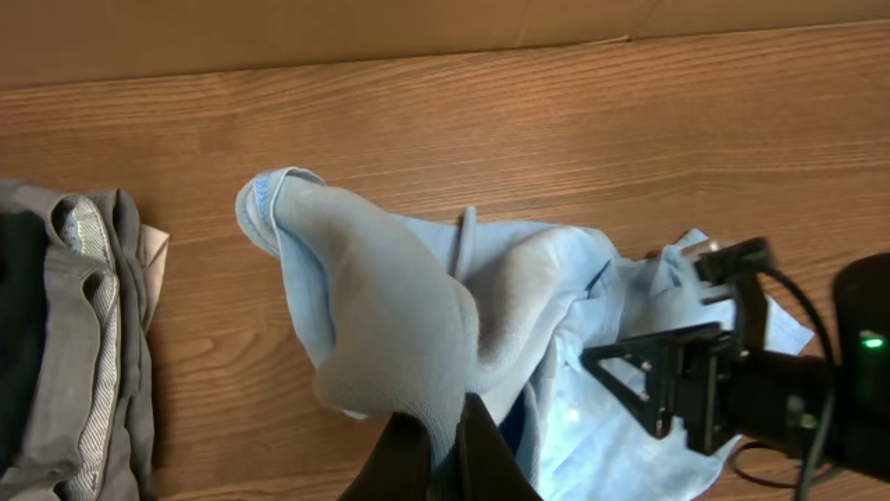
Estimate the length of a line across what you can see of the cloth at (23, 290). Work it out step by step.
Real size ~ 15.0 cm
Edge pixels: (23, 212), (23, 433)
Size in pixels = 433 - 212 = 221 px
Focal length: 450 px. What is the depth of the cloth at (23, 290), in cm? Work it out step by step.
Depth = focal length * real size / size in pixels = 450 * 15.0 / 221 = 30.5 cm
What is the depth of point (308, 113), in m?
0.440
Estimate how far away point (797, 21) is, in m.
0.511
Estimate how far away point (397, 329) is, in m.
0.099
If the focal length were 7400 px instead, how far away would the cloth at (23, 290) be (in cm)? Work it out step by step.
Depth = focal length * real size / size in pixels = 7400 * 15.0 / 221 = 502.3 cm
